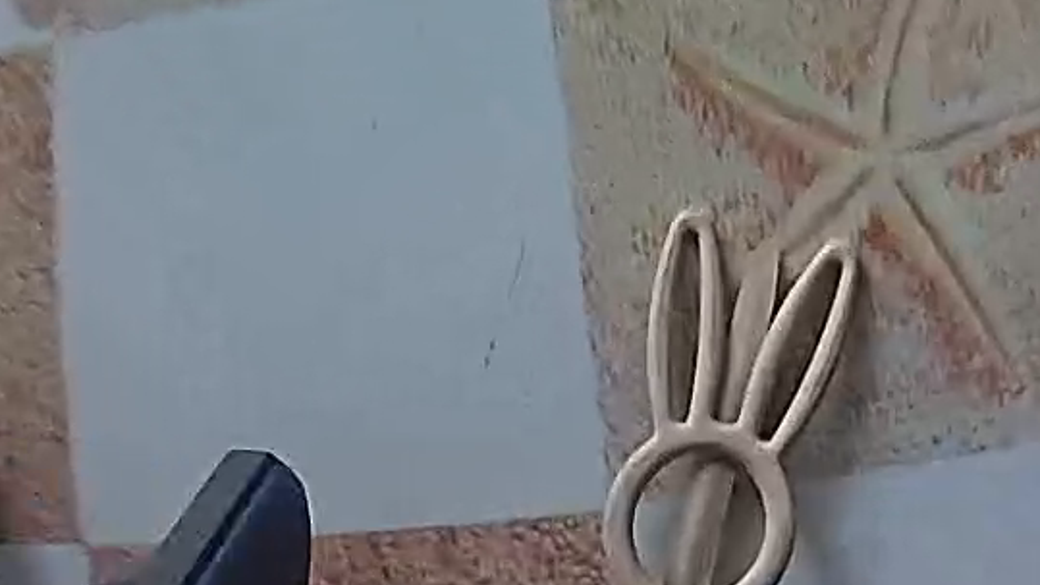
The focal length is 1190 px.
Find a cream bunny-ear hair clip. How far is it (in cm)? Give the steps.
Location: (724, 379)
Opposite edges: (623, 464), (792, 502)
Apparent size = sqrt((792 - 623)^2 + (502 - 464)^2) = 173 px
Actual size ≈ 1.9 cm
Distance from the camera = focal length * actual size / apparent size = 1190 * 1.9 / 173 = 13.1 cm
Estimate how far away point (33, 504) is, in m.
0.129
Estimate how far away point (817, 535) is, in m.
0.123
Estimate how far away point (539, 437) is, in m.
0.127
